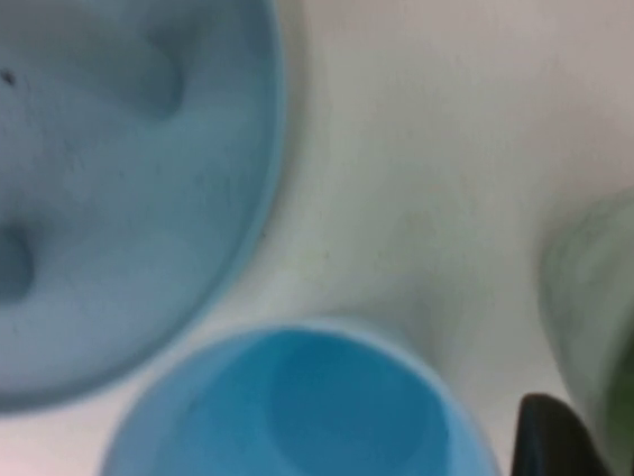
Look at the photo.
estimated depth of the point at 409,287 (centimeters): 22
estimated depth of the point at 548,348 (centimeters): 22
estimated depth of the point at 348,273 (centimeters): 22
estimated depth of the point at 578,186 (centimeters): 21
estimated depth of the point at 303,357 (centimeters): 22
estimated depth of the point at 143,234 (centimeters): 22
